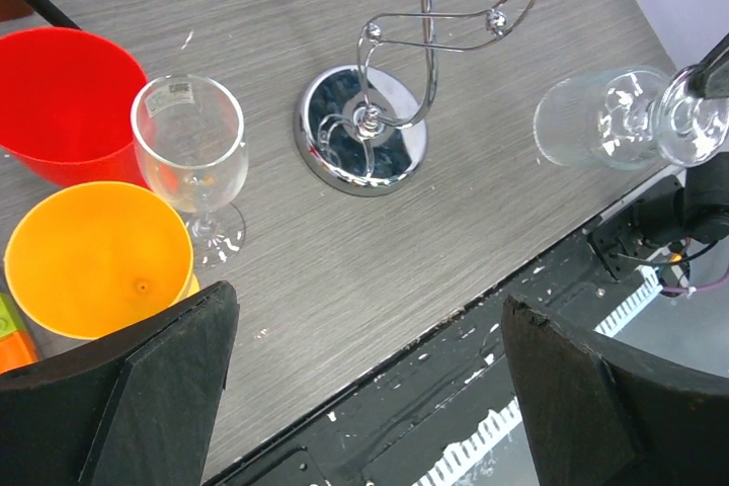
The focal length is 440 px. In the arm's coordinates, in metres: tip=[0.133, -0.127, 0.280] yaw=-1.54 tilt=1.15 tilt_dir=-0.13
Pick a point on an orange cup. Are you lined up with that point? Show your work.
Orange cup: at (97, 257)
Going straight down, the gripper lands at: (275, 333)
Gap right in the picture ≈ -0.127 m
Gap up in the picture ≈ 0.041 m
Picture right, in the arm's axes = (cos(yaw), sin(yaw)) = (cos(-1.54), sin(-1.54)) = (0.031, -1.000)
Picture up, in the arm's axes = (-sin(yaw), cos(yaw)) = (1.000, 0.031)
Move = gap right × picture right + gap up × picture up = -0.127 × (0.031, -1.000) + 0.041 × (1.000, 0.031) = (0.037, 0.128) m
Goal = tip + move = (0.133, -0.127) + (0.037, 0.128) = (0.170, 0.001) m
Distance to move = √(0.037² + 0.128²) = 0.133 m
Lined up (within 0.02 m)? 0.133 ≥ 0.02, so no
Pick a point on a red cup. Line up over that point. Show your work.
Red cup: at (53, 80)
Going straight down, the gripper lands at: (275, 333)
Gap right in the picture ≈ -0.158 m
Gap up in the picture ≈ 0.143 m
Picture right, in the arm's axes = (cos(yaw), sin(yaw)) = (cos(-1.54), sin(-1.54)) = (0.031, -1.000)
Picture up, in the arm's axes = (-sin(yaw), cos(yaw)) = (1.000, 0.031)
Move = gap right × picture right + gap up × picture up = -0.158 × (0.031, -1.000) + 0.143 × (1.000, 0.031) = (0.138, 0.162) m
Goal = tip + move = (0.133, -0.127) + (0.138, 0.162) = (0.271, 0.035) m
Distance to move = √(0.138² + 0.162²) = 0.213 m
Lined up before the move (within 0.02 m)? 0.213 ≥ 0.02, so no
